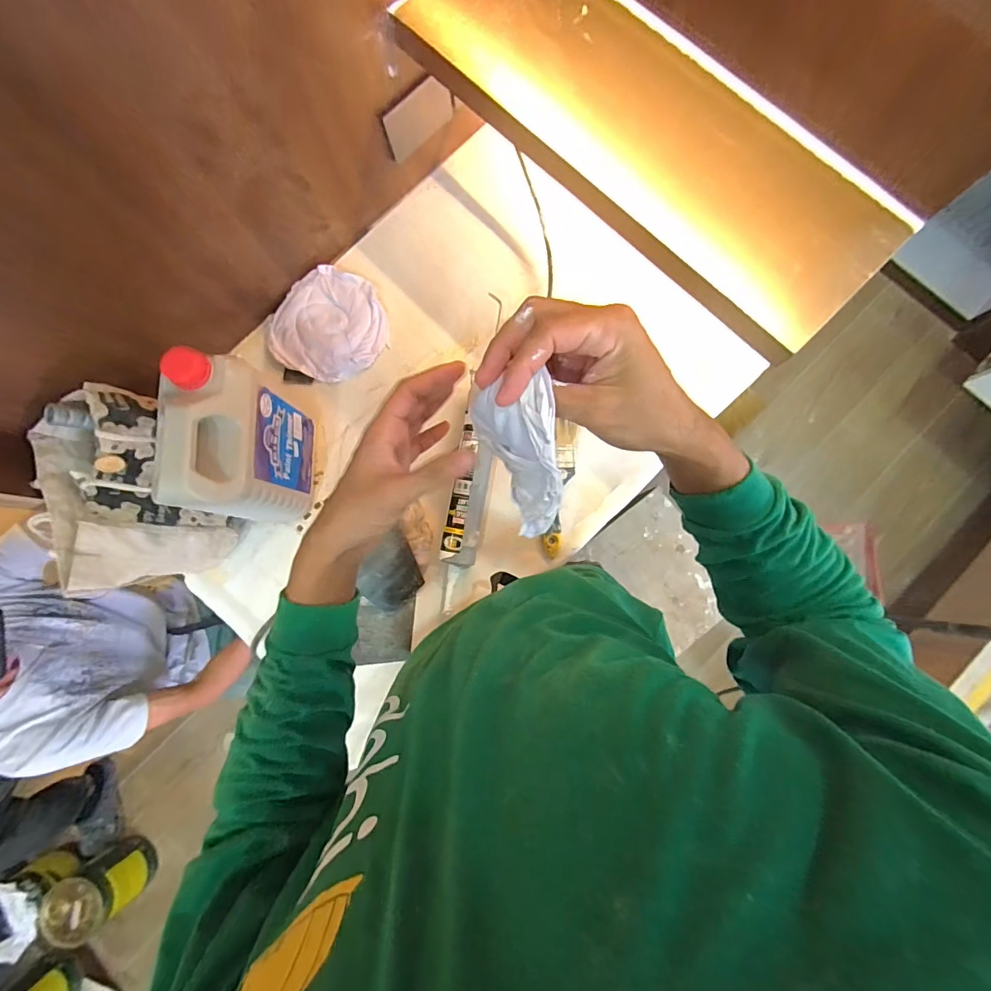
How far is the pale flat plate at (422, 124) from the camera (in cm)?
67.4
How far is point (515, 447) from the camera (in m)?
0.286
